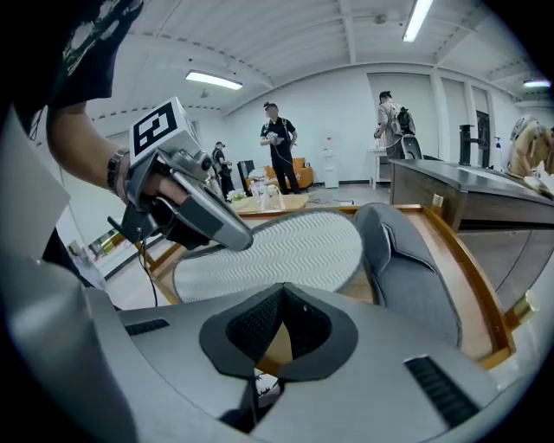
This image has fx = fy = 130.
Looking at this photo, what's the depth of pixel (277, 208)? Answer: ~105.5 cm
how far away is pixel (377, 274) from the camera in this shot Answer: ~13.4 cm
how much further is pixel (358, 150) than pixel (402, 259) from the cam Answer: ~228.9 cm
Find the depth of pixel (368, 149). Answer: ~232.0 cm
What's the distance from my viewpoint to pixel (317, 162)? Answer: ~296.8 cm
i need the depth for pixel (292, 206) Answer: ~102.4 cm
